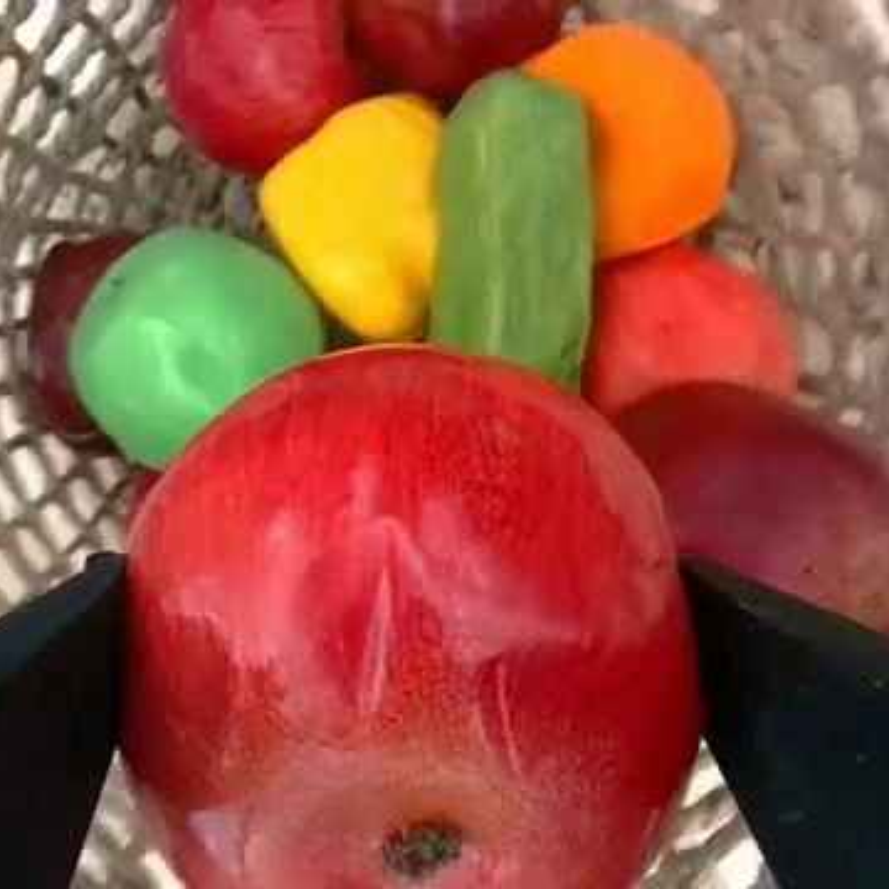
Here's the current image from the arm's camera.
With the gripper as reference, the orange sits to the right.
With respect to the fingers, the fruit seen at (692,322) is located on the right.
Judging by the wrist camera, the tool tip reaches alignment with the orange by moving up.
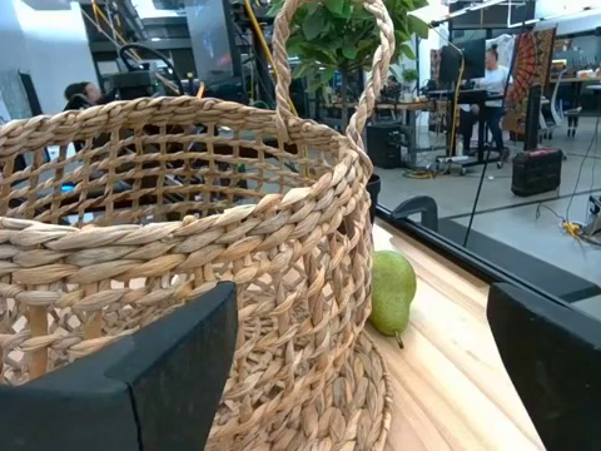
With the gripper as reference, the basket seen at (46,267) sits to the left.
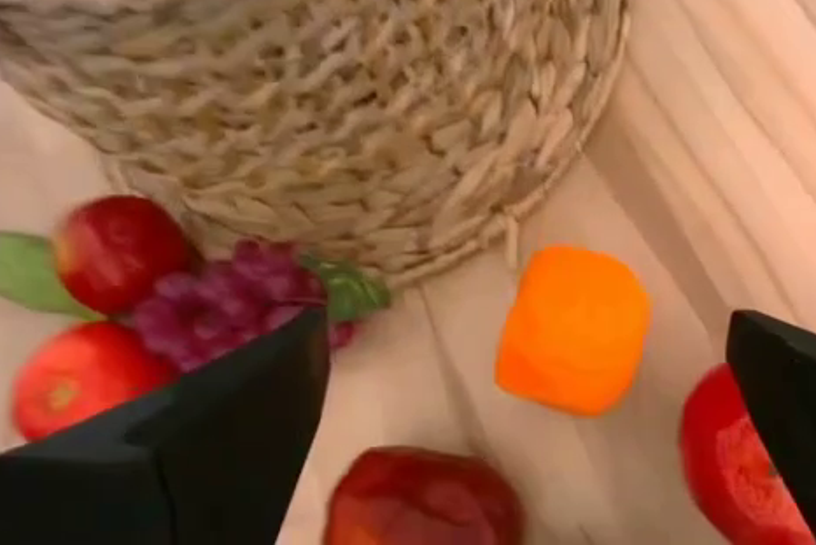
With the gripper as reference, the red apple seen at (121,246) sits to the left.
